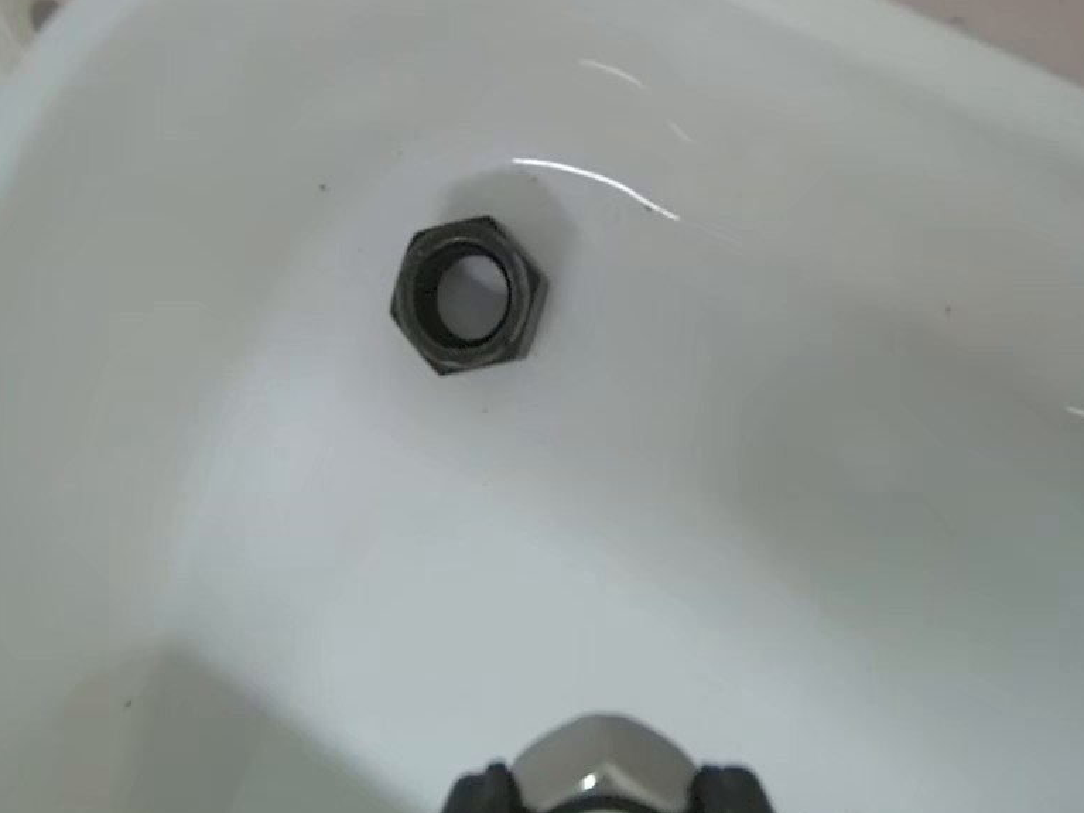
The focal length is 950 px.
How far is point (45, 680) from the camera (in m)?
0.14
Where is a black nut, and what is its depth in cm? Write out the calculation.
Position in the image: (469, 238)
Opposite edges: (390, 310), (545, 278)
Apparent size = sqrt((545 - 390)^2 + (310 - 278)^2) = 158 px
Real size ≈ 2.3 cm
Depth = focal length * real size / apparent size = 950 * 2.3 / 158 = 13.8 cm
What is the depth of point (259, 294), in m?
0.15
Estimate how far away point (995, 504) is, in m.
0.14
